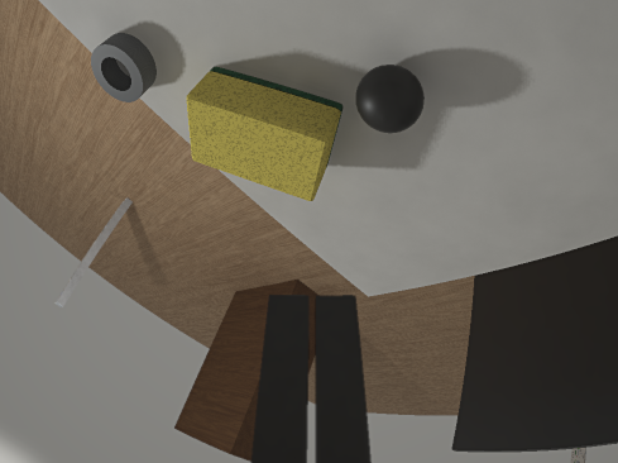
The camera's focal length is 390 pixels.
What move in the plane perpendicular to the gripper's axis makes the tool tip face the ball near (x=389, y=99) head-on? -> right: 40 millimetres / up: 29 millimetres
Give the along-axis distance from the fingertip plane to the roll of tape near (x=132, y=58). -> 181 millimetres
What's the image-vertical offset of the roll of tape near (x=132, y=58) from the gripper's line in the wrist camera? -> up: 40 millimetres
How far to the left or right of where the gripper is pointing is the sponge near (x=262, y=130)? -> left: 32 millimetres
Measure the gap from the fingertips to point (x=616, y=37). -> 209 millimetres
side-to-side offset of the roll of tape near (x=132, y=58) from fingertips -> left: 133 millimetres
Point (x=511, y=5), relative to the gripper: left side or right side? -> right
How far does the arm still need to advance before the fingertips are even with the ball near (x=389, y=99)? -> 111 millimetres
